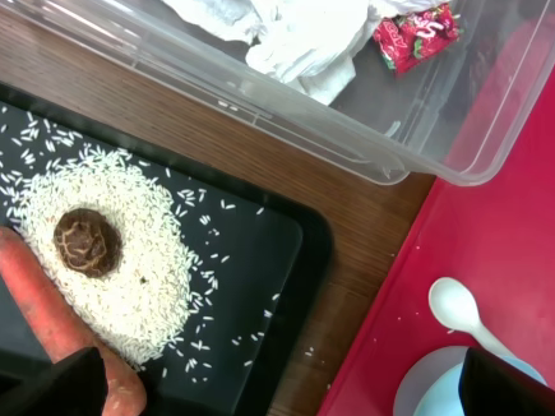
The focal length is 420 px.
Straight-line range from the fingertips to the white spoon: 27 cm.
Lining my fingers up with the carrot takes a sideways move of 14 cm to the left.
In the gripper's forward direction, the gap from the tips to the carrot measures 12 cm.
